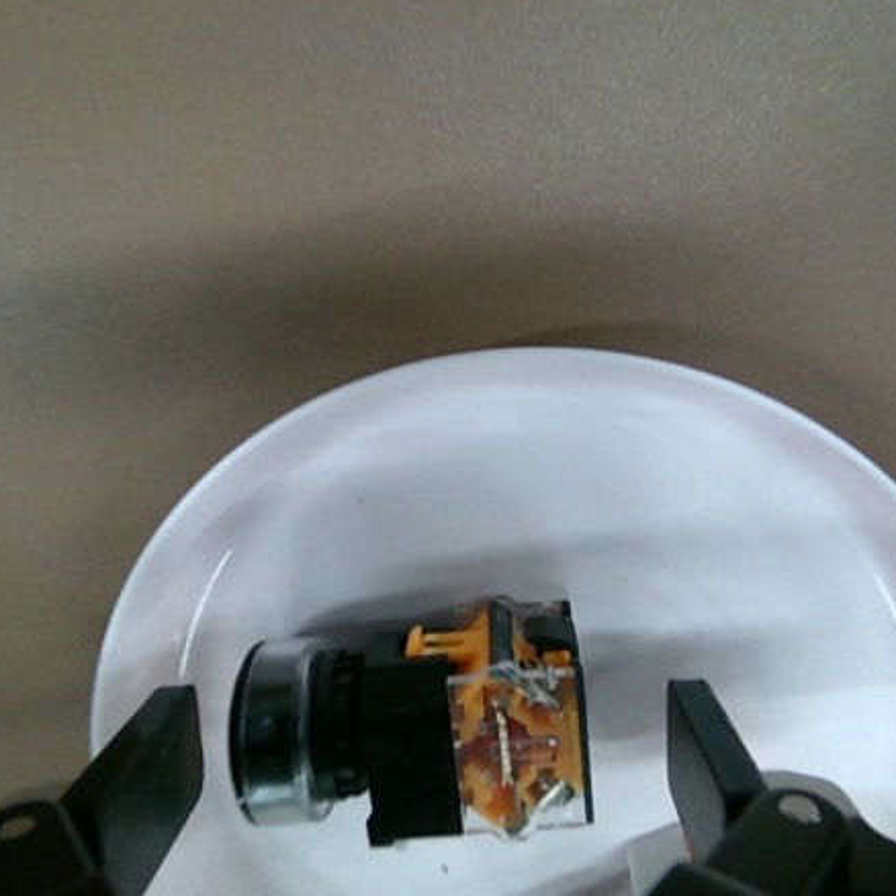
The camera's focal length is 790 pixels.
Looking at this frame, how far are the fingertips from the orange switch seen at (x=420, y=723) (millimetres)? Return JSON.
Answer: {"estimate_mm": 17}
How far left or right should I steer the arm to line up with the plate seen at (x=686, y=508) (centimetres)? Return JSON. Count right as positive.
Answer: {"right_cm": 5.1}
